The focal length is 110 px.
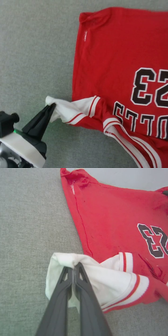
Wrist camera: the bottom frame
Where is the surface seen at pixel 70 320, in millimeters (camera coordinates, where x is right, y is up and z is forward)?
(-14, -71, 119)

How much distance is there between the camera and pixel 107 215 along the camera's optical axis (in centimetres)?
22.0

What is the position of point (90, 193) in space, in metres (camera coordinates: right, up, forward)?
(0.013, 0.123, 0.239)

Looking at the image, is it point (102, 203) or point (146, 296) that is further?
point (102, 203)

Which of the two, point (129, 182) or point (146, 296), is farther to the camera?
point (129, 182)

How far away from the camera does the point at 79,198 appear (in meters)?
0.21

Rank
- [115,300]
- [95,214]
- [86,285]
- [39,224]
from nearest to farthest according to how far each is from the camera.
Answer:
[86,285] → [115,300] → [39,224] → [95,214]

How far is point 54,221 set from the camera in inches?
6.46

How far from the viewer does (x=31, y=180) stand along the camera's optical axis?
0.645 feet

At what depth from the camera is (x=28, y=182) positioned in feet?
0.62

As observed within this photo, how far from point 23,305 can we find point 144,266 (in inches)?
6.05

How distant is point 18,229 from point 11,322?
99mm

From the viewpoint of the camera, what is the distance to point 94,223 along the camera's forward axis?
192 millimetres

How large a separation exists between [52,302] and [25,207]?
0.15 meters

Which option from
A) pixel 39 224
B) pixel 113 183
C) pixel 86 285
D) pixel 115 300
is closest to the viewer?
pixel 86 285

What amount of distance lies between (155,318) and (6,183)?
303mm

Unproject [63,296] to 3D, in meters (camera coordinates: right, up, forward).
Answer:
(-0.012, -0.026, 0.068)

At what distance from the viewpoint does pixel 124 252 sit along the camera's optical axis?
0.604 ft

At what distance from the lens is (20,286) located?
4.40 inches

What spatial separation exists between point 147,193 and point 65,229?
282 millimetres

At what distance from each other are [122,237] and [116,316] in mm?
124

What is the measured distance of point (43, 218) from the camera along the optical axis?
0.525 ft

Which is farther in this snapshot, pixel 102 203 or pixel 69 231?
pixel 102 203
